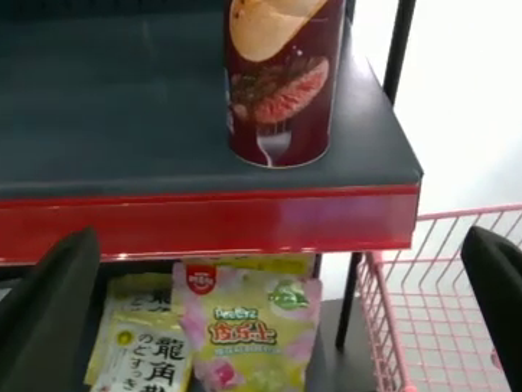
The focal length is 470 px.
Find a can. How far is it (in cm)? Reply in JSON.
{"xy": [283, 33], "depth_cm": 22.9}
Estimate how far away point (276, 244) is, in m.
0.289
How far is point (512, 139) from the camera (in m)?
1.940
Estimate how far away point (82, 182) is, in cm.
28.2
